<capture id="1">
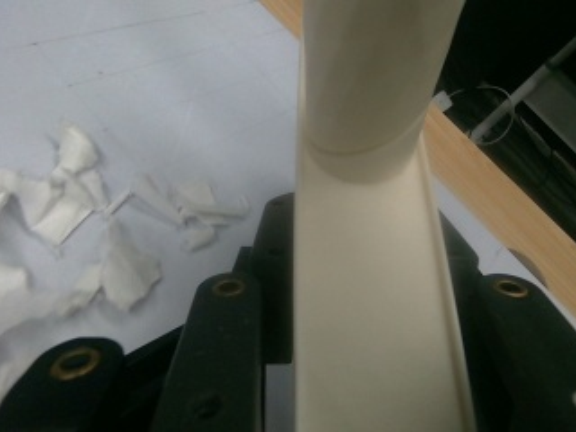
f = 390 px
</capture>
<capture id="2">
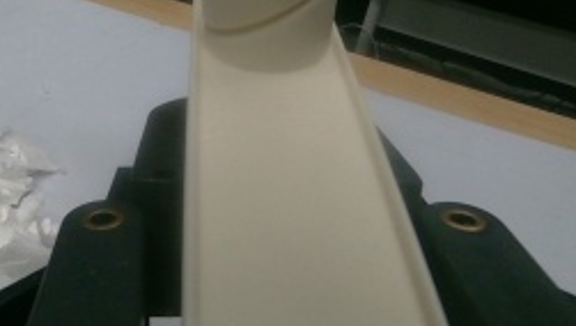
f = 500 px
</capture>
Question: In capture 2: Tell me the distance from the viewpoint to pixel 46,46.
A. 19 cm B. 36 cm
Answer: B. 36 cm

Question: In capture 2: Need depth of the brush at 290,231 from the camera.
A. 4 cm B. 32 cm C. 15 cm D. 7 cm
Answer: D. 7 cm

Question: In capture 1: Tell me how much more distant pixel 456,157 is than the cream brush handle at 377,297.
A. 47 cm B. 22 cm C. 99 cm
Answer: B. 22 cm

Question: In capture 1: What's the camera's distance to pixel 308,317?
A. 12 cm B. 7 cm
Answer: B. 7 cm

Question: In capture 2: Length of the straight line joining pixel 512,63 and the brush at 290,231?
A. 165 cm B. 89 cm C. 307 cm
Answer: A. 165 cm

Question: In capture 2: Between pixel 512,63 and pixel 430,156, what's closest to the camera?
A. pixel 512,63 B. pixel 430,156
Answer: B. pixel 430,156

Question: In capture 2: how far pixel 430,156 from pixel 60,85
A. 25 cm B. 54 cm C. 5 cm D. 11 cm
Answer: A. 25 cm

